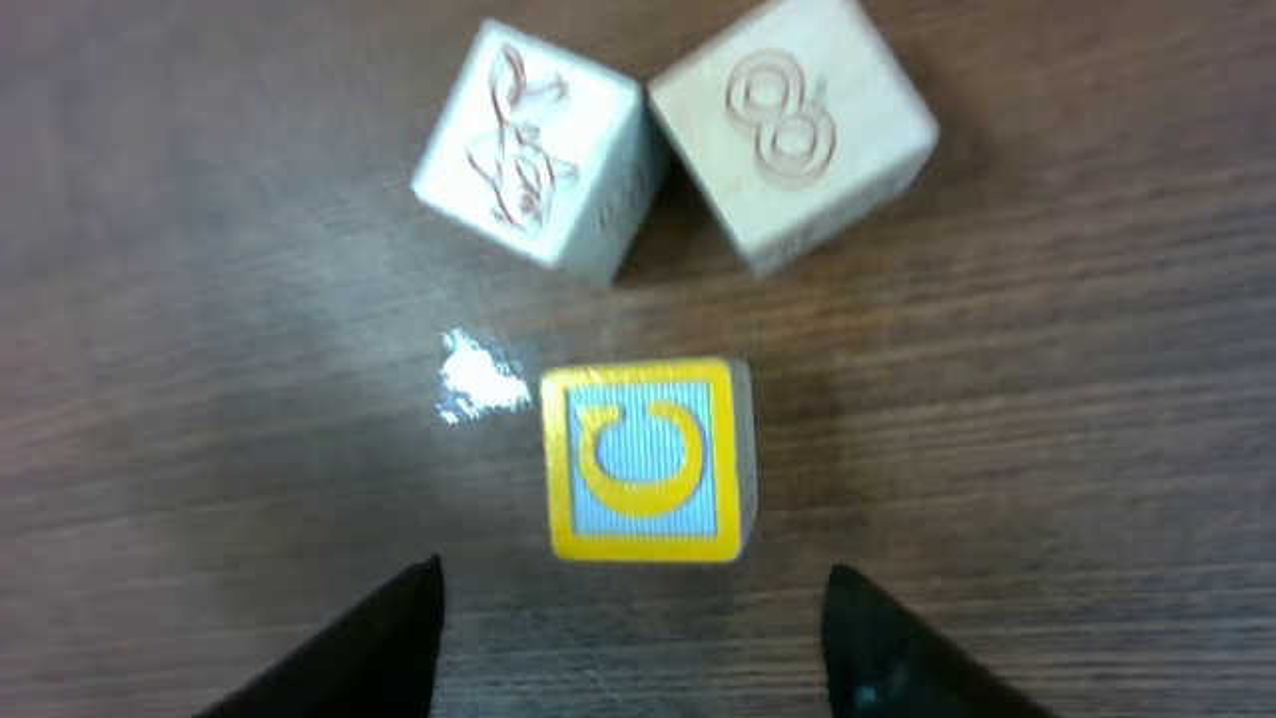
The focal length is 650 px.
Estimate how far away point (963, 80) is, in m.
0.111
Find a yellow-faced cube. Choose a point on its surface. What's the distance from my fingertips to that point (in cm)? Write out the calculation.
Where the fingertips would meet: pixel (630, 595), depth: about 9.5 cm
Yellow-faced cube: pixel (648, 421), depth: about 9.5 cm
Forward = object depth - fingertip depth = 9.5 - 9.5 = 0.0 cm
Right of the fingertips: about 0.3 cm
Down from the fingertips: about -2.5 cm
Distance = sqrt(forward^2 + right^2 + down^2) = sqrt(0.0^2 + 0.3^2 + (-2.5)^2) = 2.5 cm
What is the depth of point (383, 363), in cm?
14.2
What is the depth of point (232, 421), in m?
0.153
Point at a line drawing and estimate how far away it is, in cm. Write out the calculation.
Pixel: (521, 170)
Edges: (504, 223), (550, 76)
Size in pixels = sqrt((550 - 504)^2 + (223 - 76)^2) = 154 px
True size: about 2.4 cm
Distance = focal length * true size / size in pixels = 650 * 2.4 / 154 = 10.1 cm
